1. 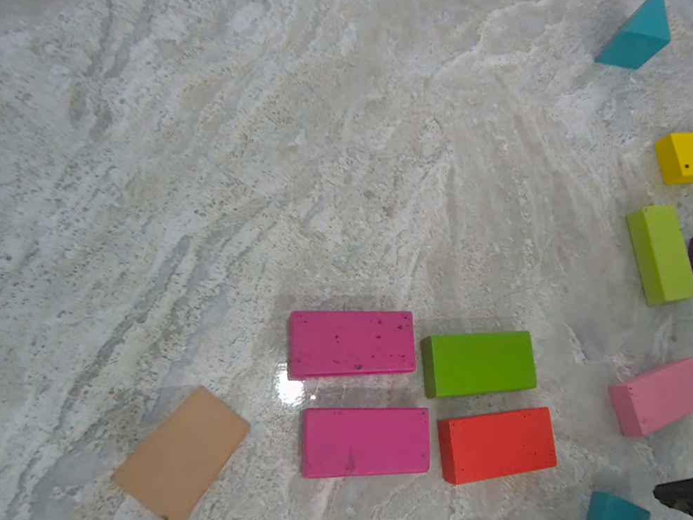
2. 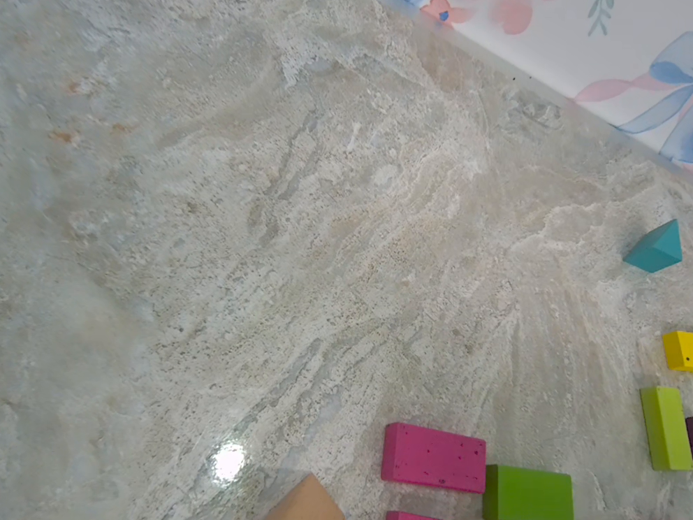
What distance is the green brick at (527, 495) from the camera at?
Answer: Around 25.8 centimetres.
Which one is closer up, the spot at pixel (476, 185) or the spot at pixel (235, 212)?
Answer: The spot at pixel (235, 212), I think.
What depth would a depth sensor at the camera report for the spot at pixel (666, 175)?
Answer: Roughly 47.6 centimetres from the viewpoint.
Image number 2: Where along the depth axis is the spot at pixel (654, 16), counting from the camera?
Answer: Close to 40.2 centimetres.
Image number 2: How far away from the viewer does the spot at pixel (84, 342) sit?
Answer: I'd say 22.2 centimetres.
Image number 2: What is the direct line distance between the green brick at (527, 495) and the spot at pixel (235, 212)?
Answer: roughly 22.9 centimetres
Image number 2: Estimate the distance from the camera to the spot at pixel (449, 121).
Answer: Estimated at 37.0 centimetres.
